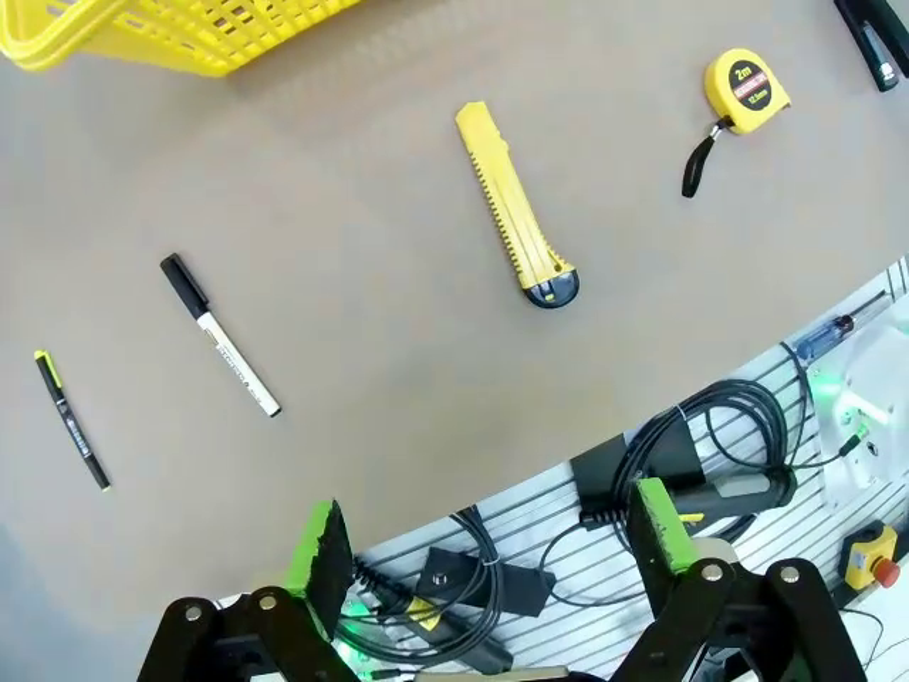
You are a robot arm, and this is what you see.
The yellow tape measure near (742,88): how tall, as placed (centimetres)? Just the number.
2.0
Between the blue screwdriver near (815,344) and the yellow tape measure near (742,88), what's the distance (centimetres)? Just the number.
34.4
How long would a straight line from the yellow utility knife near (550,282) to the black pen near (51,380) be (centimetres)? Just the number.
41.0
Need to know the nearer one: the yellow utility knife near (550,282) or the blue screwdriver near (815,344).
yellow utility knife
